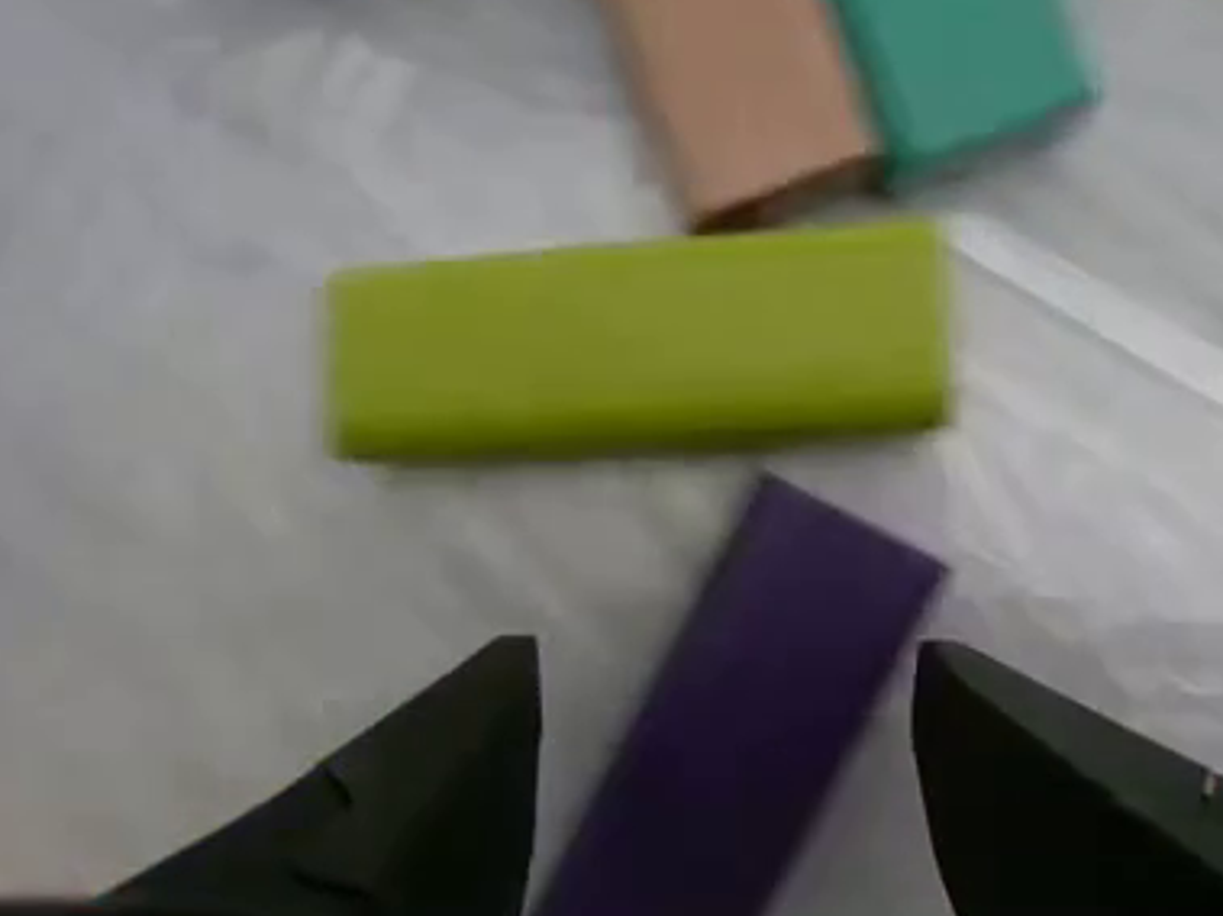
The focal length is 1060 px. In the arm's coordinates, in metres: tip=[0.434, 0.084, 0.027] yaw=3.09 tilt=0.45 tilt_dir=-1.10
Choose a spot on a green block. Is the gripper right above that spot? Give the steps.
Green block: at (634, 337)
Going straight down, the gripper lands at: (749, 673)
Offset right in the image ≈ -0.013 m
Offset up in the image ≈ 0.040 m
Image right, in the arm's axes = (cos(yaw), sin(yaw)) = (cos(3.09), sin(3.09)) = (-0.999, 0.052)
Image up, in the arm's axes = (-sin(yaw), cos(yaw)) = (-0.052, -0.999)
Move = offset right * image right + offset up * image up = -0.013 * (-0.999, 0.052) + 0.040 * (-0.052, -0.999) = (0.011, -0.041) m
Goal = tip + move = (0.434, 0.084) + (0.011, -0.041) = (0.445, 0.043) m
Distance to move = sqrt(0.011^2 + (-0.041)^2) = 0.042 m
Lined up (within 0.02 m)? 0.042 >= 0.02, so no
